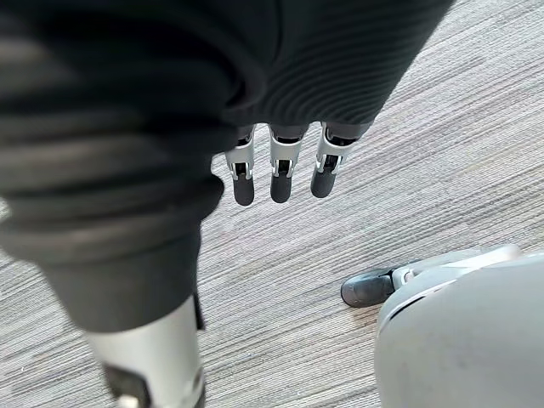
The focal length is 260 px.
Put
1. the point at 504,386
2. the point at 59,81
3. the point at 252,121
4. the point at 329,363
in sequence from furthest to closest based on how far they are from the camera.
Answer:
the point at 329,363, the point at 504,386, the point at 252,121, the point at 59,81

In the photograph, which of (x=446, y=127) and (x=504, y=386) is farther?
(x=446, y=127)

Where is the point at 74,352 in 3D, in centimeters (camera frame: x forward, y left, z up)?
(67.1, 50.2, -36.3)

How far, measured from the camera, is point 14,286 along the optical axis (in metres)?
0.765

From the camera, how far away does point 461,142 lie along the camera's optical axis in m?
0.528

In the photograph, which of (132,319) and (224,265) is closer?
(132,319)

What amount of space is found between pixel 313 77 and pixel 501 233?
61.4 cm

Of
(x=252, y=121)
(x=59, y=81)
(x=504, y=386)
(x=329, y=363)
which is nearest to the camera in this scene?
(x=59, y=81)

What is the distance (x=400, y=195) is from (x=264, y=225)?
299mm

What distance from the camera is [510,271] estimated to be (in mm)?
158

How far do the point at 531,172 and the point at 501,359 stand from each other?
0.548m

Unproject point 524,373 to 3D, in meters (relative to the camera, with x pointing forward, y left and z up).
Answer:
(0.125, -0.130, -0.080)

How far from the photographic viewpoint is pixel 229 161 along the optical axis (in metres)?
0.152

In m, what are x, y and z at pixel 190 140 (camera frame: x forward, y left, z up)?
(0.049, 0.014, 0.014)

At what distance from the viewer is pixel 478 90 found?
1.759 ft

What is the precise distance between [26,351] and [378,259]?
0.970 metres

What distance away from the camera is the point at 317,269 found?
0.556m

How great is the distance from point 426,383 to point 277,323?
41.8cm

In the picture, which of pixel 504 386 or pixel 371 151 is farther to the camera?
pixel 371 151

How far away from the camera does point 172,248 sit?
55mm

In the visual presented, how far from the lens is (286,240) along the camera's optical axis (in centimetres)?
58.2

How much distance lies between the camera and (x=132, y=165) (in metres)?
0.044
